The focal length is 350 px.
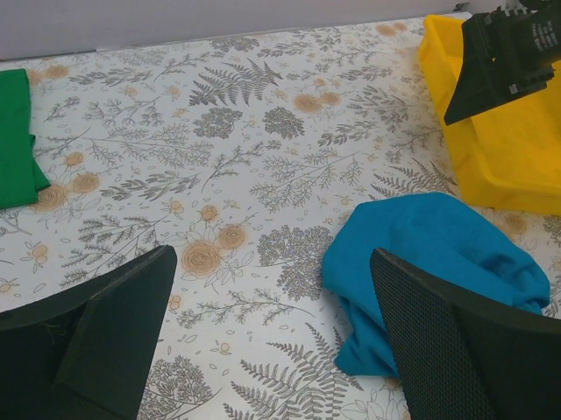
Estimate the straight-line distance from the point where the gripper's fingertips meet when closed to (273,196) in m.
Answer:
0.266

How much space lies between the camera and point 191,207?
0.388 meters

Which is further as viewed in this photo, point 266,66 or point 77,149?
point 266,66

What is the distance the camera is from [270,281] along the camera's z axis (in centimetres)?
35.5

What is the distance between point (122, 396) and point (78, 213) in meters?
0.315

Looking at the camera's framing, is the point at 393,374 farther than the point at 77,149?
No

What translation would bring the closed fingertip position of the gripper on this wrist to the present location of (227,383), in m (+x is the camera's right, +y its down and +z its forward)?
(-0.039, 0.132, 0.150)

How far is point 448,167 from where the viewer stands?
483 millimetres

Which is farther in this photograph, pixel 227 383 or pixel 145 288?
pixel 227 383

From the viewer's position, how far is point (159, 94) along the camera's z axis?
18.69 inches

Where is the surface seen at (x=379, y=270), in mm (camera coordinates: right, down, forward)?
(42, 23, 137)

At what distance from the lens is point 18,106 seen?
16.06 inches

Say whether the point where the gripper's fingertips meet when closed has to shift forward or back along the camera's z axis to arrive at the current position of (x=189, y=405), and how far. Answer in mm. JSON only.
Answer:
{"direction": "forward", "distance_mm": 137}

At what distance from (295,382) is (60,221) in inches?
11.27

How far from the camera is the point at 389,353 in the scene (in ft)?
0.970

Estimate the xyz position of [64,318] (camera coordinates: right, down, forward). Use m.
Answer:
(-0.045, 0.023, 0.073)

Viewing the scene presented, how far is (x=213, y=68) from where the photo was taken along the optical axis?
1.712ft

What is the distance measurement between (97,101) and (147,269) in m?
0.418

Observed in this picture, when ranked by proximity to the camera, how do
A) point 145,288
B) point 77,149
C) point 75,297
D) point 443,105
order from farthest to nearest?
point 443,105, point 77,149, point 145,288, point 75,297

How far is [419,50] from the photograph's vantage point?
61.6 cm

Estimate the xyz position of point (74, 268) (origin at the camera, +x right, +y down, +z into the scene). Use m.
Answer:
(-0.194, 0.054, 0.333)

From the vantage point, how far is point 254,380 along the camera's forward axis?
304mm

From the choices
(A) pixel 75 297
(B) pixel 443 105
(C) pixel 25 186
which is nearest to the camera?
(A) pixel 75 297

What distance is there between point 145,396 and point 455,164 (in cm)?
46.2

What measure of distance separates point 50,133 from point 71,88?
3.28 inches

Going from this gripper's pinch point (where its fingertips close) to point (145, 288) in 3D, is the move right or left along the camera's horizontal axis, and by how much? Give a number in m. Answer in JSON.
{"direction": "left", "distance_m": 0.042}

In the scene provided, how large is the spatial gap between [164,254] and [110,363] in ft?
0.165
